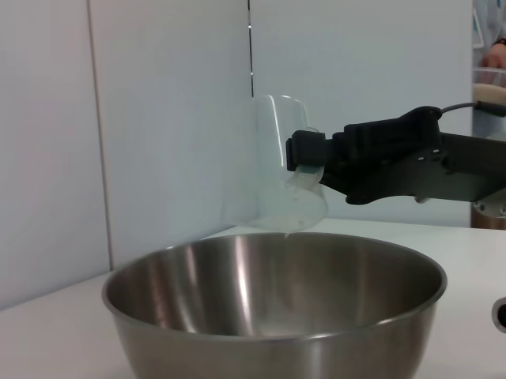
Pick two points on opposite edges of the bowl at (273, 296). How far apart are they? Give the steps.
Actual span ≈ 18.4 cm
Edges: (106, 305), (436, 305)
Span in the image = 436 - 106 = 330 px
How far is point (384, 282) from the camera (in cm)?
37.3
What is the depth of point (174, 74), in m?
0.744
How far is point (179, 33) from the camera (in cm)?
75.1
